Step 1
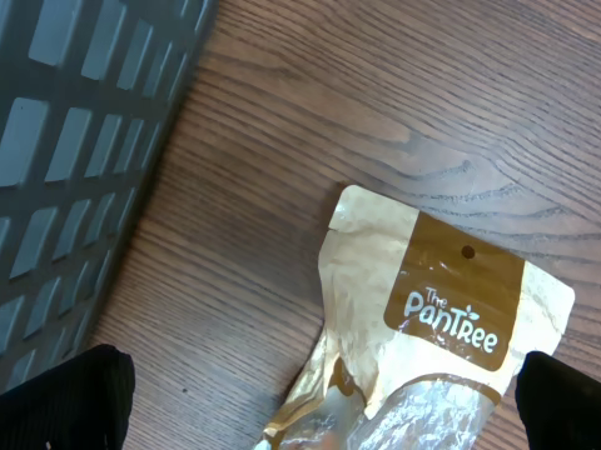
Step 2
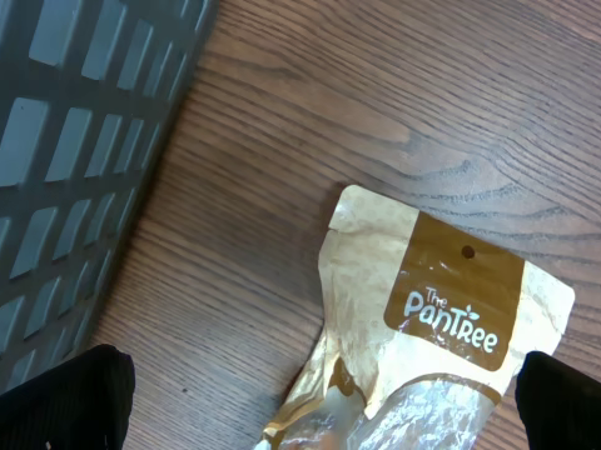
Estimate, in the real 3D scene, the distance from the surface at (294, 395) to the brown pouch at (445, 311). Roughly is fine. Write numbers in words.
One hundred thirteen millimetres

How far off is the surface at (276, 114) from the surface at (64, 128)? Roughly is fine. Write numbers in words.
One hundred thirty-six millimetres

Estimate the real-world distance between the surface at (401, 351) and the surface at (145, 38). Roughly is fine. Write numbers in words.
One hundred eighty-two millimetres

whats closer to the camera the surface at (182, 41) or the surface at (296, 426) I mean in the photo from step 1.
The surface at (182, 41)

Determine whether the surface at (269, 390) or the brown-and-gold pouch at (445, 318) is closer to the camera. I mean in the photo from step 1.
The brown-and-gold pouch at (445, 318)

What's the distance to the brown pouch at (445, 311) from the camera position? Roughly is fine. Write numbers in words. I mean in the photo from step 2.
Two hundred six millimetres

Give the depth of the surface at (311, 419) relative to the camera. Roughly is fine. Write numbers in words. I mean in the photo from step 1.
Two hundred thirty-seven millimetres

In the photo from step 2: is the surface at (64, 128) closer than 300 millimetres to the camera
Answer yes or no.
Yes

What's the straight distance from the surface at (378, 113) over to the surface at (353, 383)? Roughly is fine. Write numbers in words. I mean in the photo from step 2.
One hundred fifty-five millimetres

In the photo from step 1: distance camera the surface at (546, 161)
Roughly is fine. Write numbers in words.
Two hundred thirty-one millimetres

